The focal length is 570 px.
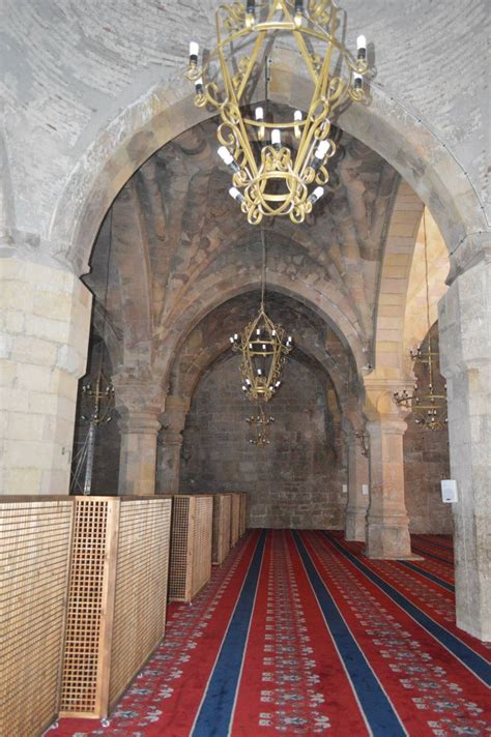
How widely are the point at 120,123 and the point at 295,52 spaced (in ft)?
6.20

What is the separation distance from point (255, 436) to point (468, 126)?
45.0ft

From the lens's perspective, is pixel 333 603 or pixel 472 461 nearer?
pixel 472 461

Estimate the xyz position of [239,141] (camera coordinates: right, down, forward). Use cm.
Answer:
(-4, -175, 436)

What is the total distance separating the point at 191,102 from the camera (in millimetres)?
5629

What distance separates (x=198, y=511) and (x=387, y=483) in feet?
15.2

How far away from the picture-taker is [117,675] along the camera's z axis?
10.5ft

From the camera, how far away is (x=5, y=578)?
2.30 meters

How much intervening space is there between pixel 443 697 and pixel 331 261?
803 centimetres

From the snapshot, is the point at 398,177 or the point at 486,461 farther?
the point at 398,177

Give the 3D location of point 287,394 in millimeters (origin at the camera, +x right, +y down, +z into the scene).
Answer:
(1366, 860, 18469)

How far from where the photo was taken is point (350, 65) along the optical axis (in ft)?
12.9

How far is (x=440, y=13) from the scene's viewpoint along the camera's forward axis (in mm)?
5383

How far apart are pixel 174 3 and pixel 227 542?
8.10 meters

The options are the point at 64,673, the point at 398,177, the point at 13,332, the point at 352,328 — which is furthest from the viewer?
the point at 352,328

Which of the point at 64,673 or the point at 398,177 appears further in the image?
the point at 398,177

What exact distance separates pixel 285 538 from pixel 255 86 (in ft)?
35.9

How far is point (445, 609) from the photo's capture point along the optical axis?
5910 mm

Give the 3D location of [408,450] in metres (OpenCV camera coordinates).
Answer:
(4.80, 2.42, 16.69)

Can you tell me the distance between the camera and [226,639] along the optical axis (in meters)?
4.61

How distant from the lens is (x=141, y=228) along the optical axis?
907 centimetres

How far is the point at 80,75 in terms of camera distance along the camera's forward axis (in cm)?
518

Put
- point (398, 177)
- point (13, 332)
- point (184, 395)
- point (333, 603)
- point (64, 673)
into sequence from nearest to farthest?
point (64, 673) < point (13, 332) < point (333, 603) < point (398, 177) < point (184, 395)
